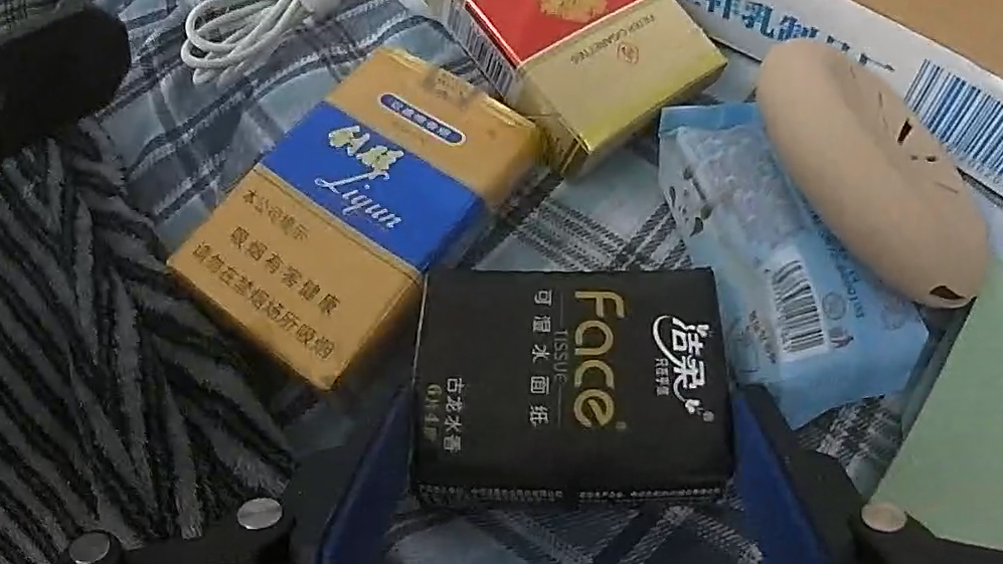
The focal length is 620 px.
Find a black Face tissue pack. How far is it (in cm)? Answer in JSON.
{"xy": [557, 386], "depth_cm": 11.5}
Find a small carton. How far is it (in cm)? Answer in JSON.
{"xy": [317, 254], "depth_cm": 12.9}
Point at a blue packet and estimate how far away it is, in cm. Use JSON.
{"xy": [815, 332], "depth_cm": 11.8}
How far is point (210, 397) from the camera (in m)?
0.114
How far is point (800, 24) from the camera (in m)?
0.173
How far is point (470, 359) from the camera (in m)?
0.118
